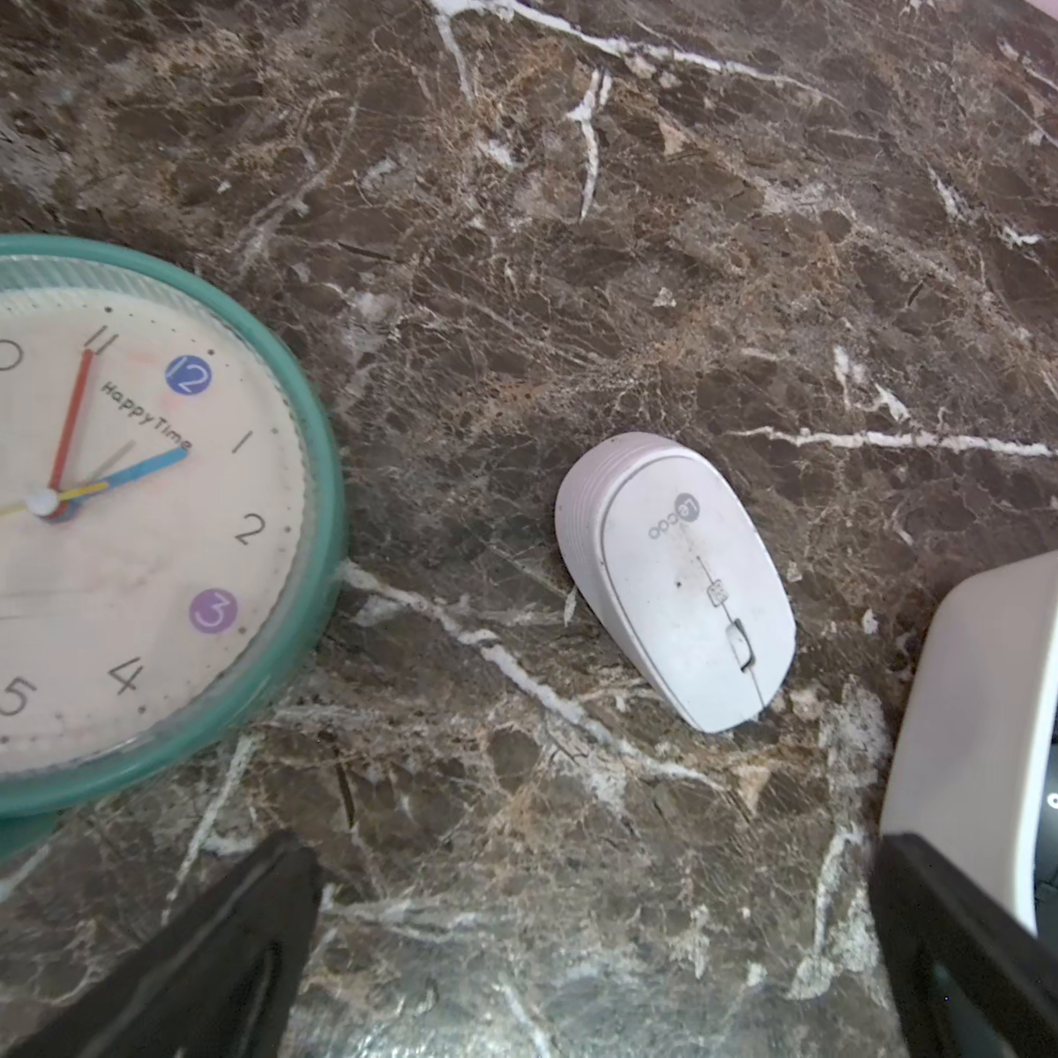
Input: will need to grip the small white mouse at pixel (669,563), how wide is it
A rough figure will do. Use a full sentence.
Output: In reality, the small white mouse at pixel (669,563) is 2 inches wide.
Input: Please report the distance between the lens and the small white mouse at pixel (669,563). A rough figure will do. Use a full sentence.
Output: From the lens, the small white mouse at pixel (669,563) is about 7 inches away.
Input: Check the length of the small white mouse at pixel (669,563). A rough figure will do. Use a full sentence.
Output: Measured along its longest side, the small white mouse at pixel (669,563) is about 4 inches.
